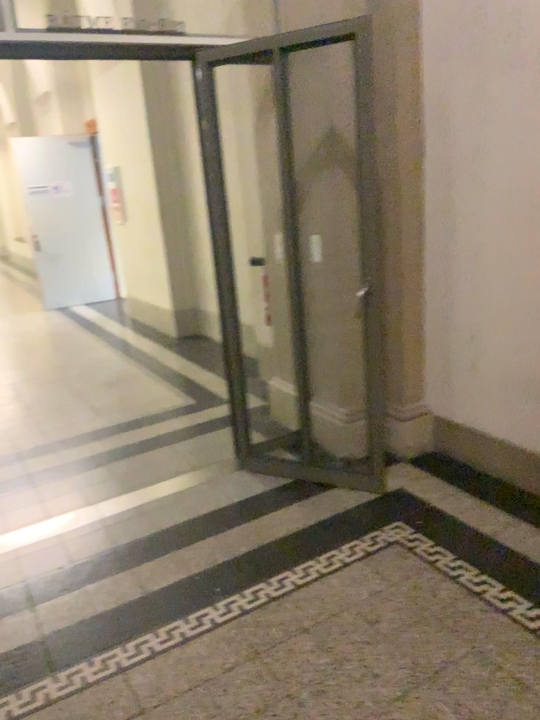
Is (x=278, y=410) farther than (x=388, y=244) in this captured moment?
Yes

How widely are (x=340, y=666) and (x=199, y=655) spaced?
1.55ft

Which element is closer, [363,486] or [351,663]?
[351,663]

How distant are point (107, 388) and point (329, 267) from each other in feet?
7.93

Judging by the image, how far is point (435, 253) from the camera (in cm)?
306

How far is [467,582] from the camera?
2285 mm

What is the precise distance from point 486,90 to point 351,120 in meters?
0.61

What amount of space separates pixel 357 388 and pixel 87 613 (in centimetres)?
171

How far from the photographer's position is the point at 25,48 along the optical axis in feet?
8.36

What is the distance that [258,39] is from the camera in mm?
2662

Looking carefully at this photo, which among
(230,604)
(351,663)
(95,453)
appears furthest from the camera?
(95,453)

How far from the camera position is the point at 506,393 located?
2881 mm

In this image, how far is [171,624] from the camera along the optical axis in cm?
219

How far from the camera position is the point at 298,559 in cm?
251

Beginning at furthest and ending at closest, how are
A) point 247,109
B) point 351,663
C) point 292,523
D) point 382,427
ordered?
1. point 247,109
2. point 382,427
3. point 292,523
4. point 351,663

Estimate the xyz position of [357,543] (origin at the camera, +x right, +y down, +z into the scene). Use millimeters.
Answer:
(378, 816, 2592)

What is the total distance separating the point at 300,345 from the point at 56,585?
1.83 m

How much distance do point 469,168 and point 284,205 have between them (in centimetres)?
104

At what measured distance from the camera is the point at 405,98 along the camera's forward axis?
2.88m

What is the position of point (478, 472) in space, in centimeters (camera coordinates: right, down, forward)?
(107, 61, 309)

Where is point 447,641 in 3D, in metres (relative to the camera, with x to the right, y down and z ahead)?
(0.59, 0.96, 2.01)

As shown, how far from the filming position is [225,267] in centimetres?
302
